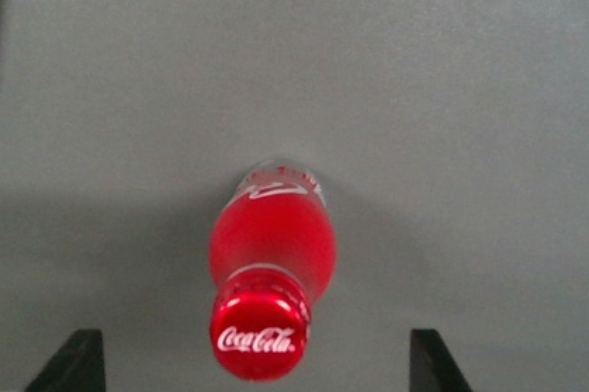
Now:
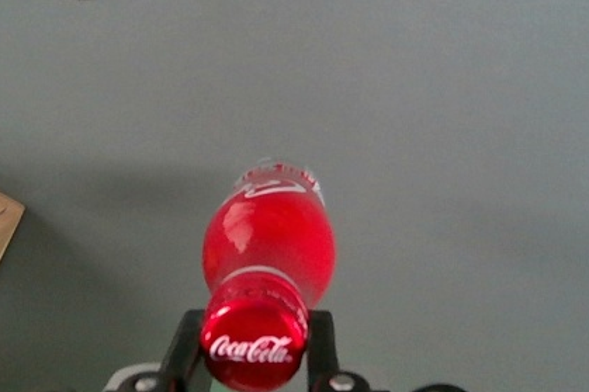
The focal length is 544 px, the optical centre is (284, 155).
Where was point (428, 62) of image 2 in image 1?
[552, 240]
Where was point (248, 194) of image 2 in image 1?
moved
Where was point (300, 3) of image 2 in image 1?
[323, 139]
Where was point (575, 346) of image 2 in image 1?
out of view
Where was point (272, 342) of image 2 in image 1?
moved
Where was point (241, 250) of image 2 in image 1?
moved
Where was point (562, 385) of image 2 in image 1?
out of view
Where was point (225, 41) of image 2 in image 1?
[189, 206]
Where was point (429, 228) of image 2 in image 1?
out of view
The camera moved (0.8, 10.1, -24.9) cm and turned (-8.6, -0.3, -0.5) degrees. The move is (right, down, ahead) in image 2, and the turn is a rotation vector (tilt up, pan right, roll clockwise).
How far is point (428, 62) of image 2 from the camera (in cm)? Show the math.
In image 1: (552, 240)
Lens distortion: small
Without the rotation = (552, 240) rotated by (8.6, 0.3, 0.5) degrees = (552, 160)
Shift in x = 552 - 428 = 124 px
Pixels from centre = 552 - 284 = 268 px
Depth = (focal length · move right - pixels from centre · move ahead) / shift = (544 · 0.8 - 268 · (-24.9)) / 124 = (435.2 - (-6673.2)) / 124 = 7108.4 / 124 = 57.3 cm
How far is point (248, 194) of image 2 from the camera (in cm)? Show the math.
In image 1: it moved, so can't triangulate
Estimated depth ≈ 19.6 cm
